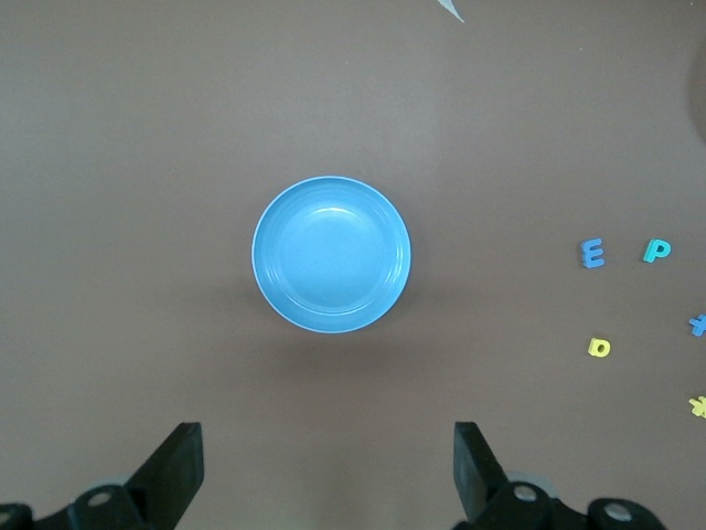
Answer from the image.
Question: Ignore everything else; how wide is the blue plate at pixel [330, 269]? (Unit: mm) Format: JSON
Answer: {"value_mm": 198}

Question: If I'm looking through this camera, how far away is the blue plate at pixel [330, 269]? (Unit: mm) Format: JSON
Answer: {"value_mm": 552}

